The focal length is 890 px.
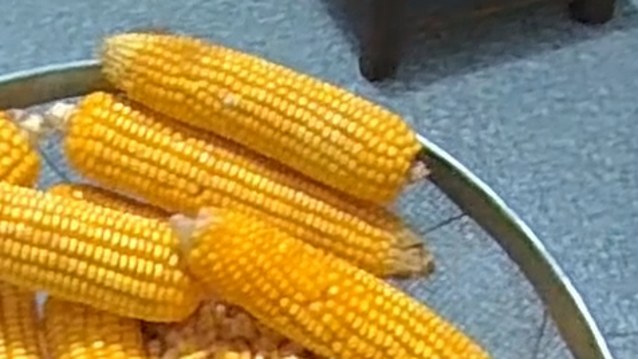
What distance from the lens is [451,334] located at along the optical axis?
0.496 m

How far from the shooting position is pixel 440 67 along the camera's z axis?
3.727 feet

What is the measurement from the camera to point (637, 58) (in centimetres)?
117.2

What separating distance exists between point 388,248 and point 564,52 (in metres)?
0.731

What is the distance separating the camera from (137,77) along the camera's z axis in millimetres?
518

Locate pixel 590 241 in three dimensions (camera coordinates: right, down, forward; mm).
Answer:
(298, 69, 1008)

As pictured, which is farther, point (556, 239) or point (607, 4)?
point (607, 4)

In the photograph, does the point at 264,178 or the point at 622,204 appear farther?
the point at 622,204

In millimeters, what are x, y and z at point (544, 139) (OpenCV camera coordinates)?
(268, -47, 1088)

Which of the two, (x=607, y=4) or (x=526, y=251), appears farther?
(x=607, y=4)

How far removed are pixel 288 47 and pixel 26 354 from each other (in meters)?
0.717

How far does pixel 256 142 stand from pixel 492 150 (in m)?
0.592

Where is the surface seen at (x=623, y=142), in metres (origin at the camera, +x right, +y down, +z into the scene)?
(0.362, -0.044, 1.096)

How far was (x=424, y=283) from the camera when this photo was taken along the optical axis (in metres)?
0.974

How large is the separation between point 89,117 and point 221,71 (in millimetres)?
88

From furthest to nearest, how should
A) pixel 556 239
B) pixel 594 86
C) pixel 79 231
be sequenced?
1. pixel 594 86
2. pixel 556 239
3. pixel 79 231

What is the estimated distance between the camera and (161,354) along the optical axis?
511 millimetres

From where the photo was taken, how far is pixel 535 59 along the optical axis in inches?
45.61

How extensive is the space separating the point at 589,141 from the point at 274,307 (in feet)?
2.375

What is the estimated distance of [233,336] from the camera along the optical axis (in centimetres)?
52.6

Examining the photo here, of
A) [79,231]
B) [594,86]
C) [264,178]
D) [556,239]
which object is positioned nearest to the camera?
[79,231]

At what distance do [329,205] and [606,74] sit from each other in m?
0.737

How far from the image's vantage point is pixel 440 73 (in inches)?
44.64
